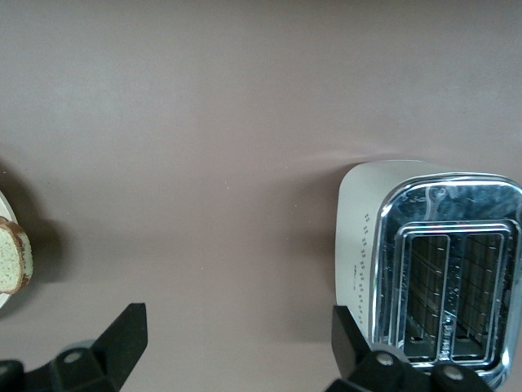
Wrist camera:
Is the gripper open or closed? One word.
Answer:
Open
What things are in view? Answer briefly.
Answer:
Toaster, bread, white dish, gripper fingers
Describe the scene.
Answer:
A white and silver two-slot toaster sits on the right of a plain, pale surface. At the left edge, a piece of bread rests on a white dish that is partly out of view. Two black gripper fingers reach in from the bottom.
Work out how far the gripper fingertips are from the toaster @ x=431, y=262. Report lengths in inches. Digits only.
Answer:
9.6
